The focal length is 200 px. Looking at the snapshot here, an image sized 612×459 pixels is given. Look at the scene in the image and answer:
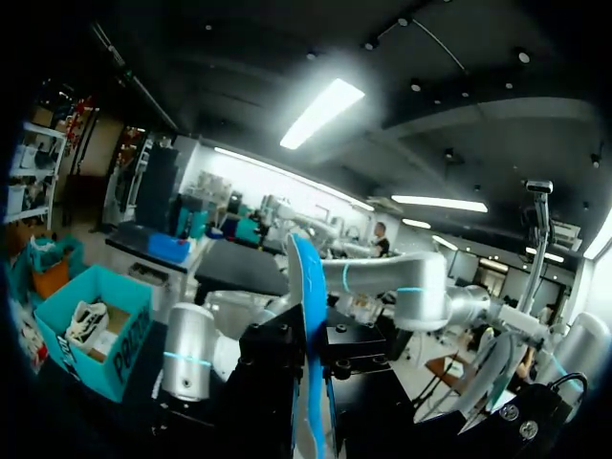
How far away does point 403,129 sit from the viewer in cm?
215.1

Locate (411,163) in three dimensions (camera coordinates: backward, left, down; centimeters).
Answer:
(-325.0, -184.3, -133.0)

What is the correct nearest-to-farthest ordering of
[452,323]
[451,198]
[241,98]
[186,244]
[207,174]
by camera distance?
[452,323]
[186,244]
[241,98]
[451,198]
[207,174]

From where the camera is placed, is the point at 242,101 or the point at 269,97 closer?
the point at 269,97

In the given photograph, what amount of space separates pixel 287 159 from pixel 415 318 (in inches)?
196.99

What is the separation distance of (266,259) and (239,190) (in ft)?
10.807

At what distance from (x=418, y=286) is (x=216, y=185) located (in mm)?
5210

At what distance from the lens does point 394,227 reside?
18.209 feet

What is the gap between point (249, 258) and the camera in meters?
2.014

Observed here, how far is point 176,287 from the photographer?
1.441m

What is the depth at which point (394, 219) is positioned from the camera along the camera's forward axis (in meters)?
5.545

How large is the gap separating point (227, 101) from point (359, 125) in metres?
2.687

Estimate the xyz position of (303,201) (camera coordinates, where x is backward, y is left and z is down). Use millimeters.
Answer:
(-5215, 215, -876)

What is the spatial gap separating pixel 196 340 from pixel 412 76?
8.508 ft

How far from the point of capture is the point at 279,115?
10.898 ft

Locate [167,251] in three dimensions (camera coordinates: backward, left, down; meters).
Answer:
(-1.192, 1.044, 0.116)

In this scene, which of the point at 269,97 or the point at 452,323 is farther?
the point at 269,97

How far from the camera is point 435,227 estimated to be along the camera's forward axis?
5.167 meters

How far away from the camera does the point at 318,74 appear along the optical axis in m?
1.985

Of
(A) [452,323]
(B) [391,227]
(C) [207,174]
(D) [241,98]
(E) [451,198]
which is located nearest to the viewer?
(A) [452,323]

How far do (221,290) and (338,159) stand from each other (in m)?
4.162

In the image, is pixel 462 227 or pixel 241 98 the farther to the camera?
pixel 462 227

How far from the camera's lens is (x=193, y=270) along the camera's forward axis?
1296 millimetres
